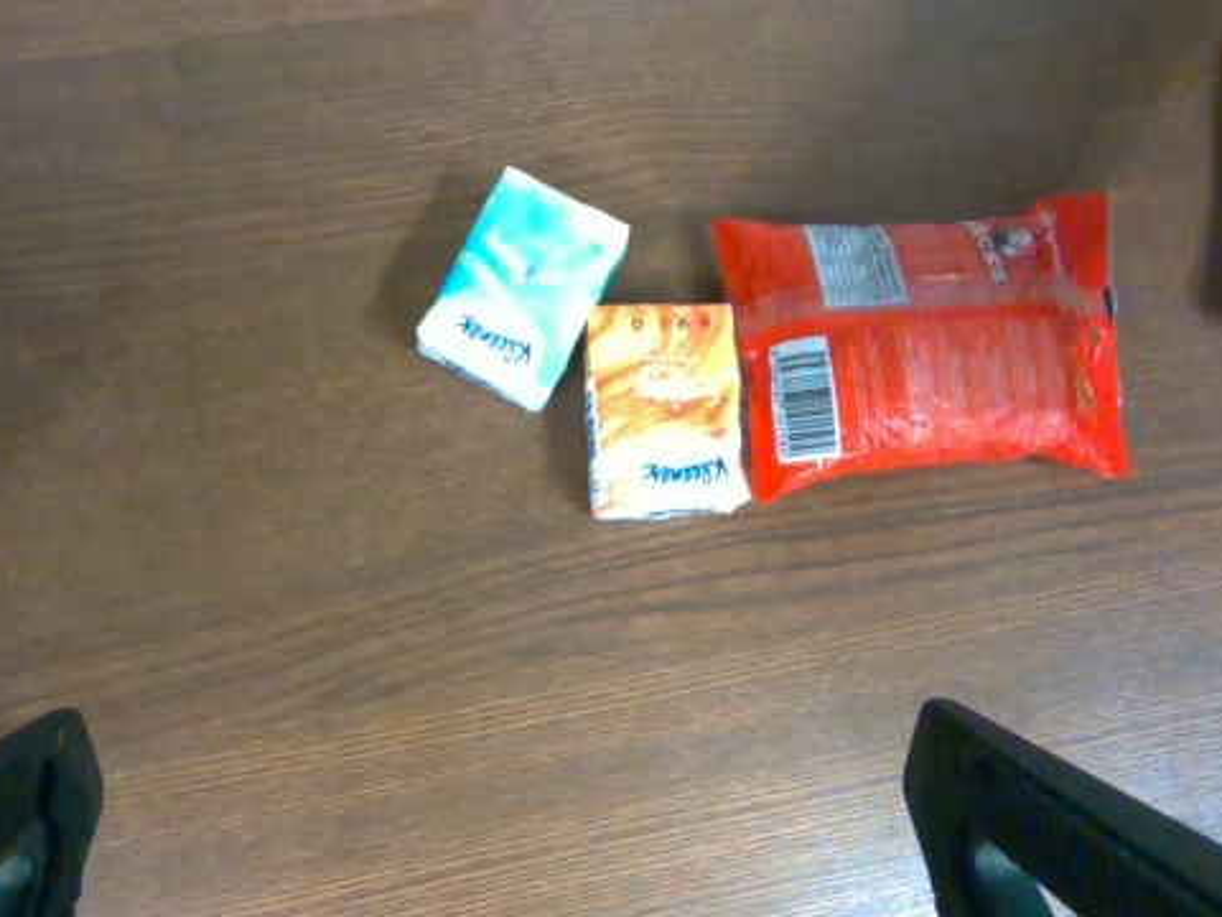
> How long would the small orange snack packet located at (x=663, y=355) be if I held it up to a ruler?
roughly 3.0 inches
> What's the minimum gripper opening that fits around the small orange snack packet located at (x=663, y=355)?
roughly 2.1 inches
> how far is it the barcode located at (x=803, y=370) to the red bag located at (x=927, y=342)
roughly 1.9 inches
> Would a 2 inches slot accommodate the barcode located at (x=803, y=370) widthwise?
yes
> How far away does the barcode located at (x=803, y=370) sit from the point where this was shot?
roughly 11.5 inches
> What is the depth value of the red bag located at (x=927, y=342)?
roughly 11.6 inches
